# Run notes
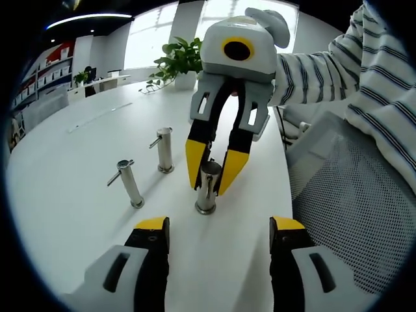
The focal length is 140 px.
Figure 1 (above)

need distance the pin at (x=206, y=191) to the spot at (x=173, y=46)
85.4 centimeters
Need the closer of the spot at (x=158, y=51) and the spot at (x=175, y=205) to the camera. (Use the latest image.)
the spot at (x=175, y=205)
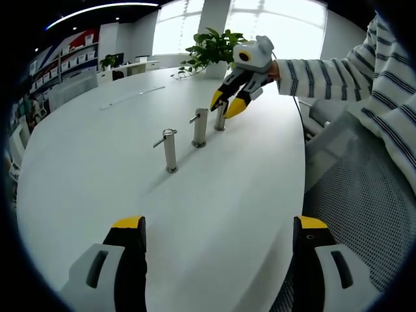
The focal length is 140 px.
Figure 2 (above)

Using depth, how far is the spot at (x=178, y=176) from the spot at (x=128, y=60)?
568.8 centimeters
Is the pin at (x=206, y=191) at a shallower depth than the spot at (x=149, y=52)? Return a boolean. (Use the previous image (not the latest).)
true
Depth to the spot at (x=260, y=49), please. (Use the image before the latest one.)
8.3 centimeters
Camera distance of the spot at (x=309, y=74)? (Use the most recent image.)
22.9 centimeters
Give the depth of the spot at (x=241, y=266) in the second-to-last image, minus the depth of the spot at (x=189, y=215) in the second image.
-4.1 centimeters
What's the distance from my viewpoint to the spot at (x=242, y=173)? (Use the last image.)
20.9 centimeters
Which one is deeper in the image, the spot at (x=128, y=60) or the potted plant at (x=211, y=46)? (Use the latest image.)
the spot at (x=128, y=60)
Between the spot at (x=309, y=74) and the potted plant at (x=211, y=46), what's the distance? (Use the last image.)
65.3 centimeters
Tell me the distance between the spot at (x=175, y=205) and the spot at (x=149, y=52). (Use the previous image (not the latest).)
371.1 centimeters
